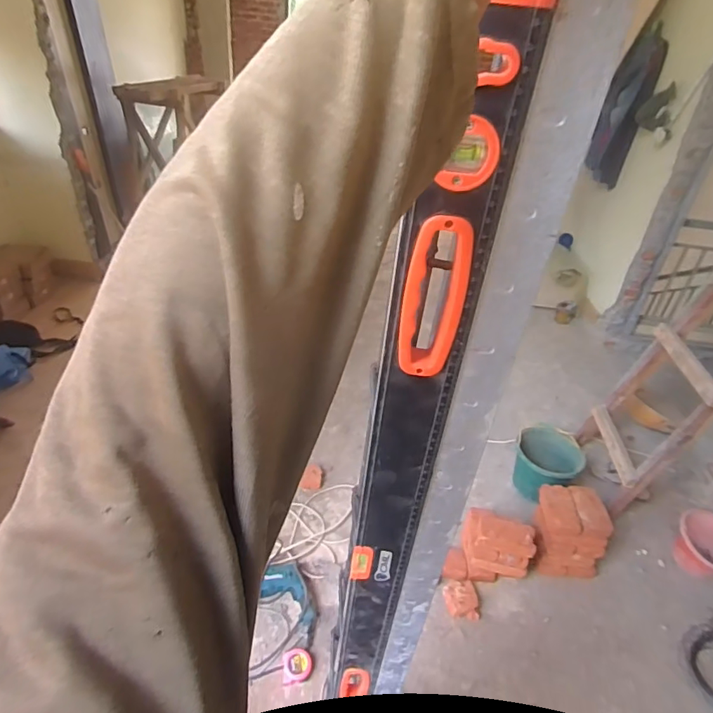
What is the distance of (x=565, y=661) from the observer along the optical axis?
157.0 cm

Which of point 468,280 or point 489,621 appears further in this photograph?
point 489,621

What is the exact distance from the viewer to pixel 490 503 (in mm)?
2088

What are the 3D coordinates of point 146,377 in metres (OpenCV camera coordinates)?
(-0.063, 0.006, 0.143)

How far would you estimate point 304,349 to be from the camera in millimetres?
166

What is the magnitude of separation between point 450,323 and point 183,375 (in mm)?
231

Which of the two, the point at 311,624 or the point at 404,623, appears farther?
the point at 311,624

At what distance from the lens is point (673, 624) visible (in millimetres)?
1688

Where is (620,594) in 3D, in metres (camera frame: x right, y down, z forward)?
(0.936, 0.844, 1.703)

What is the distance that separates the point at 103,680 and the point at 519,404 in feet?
8.27

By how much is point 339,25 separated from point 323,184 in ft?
0.16

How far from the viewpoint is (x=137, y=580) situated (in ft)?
0.45

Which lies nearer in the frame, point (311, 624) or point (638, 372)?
point (311, 624)

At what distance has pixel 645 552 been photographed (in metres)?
1.93

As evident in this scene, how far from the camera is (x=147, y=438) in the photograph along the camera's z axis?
147 mm

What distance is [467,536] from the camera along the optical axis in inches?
69.40

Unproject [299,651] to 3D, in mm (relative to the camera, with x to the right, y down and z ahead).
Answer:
(-173, 896, 1458)

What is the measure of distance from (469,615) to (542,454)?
0.72 metres

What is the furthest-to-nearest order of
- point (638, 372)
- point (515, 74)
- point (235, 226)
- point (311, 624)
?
point (638, 372)
point (311, 624)
point (515, 74)
point (235, 226)

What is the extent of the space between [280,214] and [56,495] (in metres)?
0.11

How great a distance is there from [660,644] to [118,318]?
82.84 inches

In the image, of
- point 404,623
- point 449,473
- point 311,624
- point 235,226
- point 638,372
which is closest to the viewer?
point 235,226

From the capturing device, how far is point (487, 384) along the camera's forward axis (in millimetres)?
372
